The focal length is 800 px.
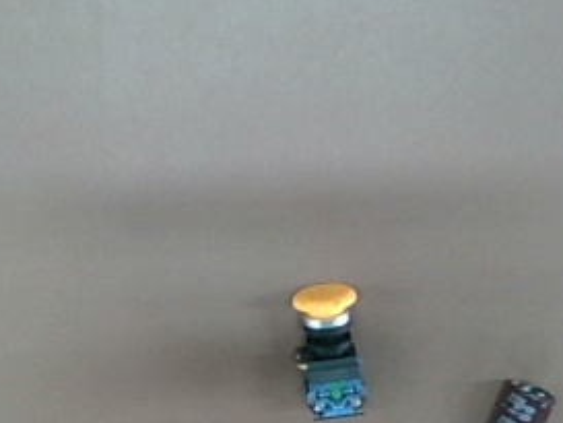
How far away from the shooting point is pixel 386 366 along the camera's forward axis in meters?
0.513

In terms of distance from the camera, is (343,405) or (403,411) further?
(403,411)

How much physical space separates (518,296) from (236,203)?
18.7cm

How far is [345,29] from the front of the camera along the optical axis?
18.79 inches

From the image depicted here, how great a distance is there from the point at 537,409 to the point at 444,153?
167mm

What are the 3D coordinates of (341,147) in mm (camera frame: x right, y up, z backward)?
(35, 37, -489)

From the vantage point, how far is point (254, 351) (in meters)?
0.509

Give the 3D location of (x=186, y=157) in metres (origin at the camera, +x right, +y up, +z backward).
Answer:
(-0.058, 0.031, -0.487)

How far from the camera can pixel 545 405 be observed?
0.492m

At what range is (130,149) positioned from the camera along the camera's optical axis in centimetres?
48.5

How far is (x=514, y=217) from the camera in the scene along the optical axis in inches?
19.63

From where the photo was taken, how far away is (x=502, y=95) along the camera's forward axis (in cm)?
48.6

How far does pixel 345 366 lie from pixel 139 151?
180 millimetres

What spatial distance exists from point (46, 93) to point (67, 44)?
3.1 centimetres

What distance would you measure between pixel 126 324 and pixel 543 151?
0.277 m

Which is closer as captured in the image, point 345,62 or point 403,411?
point 345,62

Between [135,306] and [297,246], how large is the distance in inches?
4.33

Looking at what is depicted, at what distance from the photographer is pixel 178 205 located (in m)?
0.492

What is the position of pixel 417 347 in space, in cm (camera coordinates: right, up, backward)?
(8.7, -8.8, -51.1)

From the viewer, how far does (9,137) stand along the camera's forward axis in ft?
1.581
